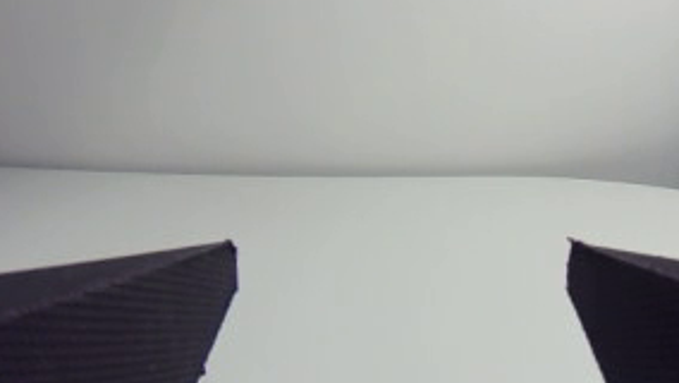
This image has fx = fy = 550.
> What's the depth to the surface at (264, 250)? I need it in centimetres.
57.2 cm.
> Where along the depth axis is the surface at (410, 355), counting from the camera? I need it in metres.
0.389 m.
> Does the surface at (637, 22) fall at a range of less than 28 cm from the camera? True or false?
False.
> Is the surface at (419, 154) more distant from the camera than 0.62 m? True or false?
True.
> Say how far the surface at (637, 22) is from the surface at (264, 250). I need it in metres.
0.613 m.
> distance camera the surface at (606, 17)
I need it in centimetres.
69.5 cm.
